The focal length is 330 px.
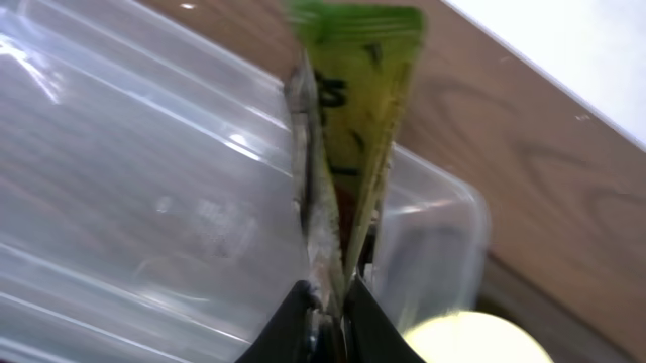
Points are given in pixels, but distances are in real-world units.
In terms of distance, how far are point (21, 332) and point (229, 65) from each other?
0.687 feet

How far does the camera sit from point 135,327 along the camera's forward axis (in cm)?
19.8

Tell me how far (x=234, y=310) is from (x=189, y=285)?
3.3 cm

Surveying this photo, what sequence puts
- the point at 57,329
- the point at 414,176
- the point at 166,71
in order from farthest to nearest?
the point at 414,176 > the point at 166,71 > the point at 57,329

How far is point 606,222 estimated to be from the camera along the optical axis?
33.3cm

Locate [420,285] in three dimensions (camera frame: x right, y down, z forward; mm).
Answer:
(74, 82, 257)

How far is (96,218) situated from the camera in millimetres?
202

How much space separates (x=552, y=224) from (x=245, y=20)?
33.2 cm

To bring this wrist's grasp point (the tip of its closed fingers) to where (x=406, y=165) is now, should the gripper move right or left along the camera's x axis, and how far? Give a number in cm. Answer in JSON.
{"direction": "right", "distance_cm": 6.9}

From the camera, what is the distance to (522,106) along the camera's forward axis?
330mm

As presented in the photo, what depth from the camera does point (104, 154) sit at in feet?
0.69

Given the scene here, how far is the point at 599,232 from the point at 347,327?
37.0cm

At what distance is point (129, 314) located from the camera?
0.20 m

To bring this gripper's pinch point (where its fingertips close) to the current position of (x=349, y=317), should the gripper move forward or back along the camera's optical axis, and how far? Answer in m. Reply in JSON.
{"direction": "back", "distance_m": 0.022}

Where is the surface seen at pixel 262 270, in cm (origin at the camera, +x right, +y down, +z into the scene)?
(-4.3, 6.0, 22.3)

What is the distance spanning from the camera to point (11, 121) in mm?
200

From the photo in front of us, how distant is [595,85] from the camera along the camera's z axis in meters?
0.34

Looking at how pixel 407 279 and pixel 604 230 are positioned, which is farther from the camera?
pixel 604 230

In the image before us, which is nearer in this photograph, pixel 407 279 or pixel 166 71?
pixel 166 71

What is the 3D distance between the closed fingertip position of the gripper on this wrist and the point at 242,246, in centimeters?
13.9

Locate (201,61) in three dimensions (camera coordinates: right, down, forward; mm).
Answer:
(-92, -90, 243)

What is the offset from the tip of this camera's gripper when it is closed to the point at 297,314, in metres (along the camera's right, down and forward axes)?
(-0.005, -0.005, -0.024)

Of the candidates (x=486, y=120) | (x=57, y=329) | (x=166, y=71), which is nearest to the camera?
(x=57, y=329)

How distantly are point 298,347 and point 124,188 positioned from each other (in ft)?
0.64

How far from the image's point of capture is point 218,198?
0.738ft

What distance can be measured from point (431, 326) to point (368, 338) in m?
0.20

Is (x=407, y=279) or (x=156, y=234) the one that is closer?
(x=156, y=234)
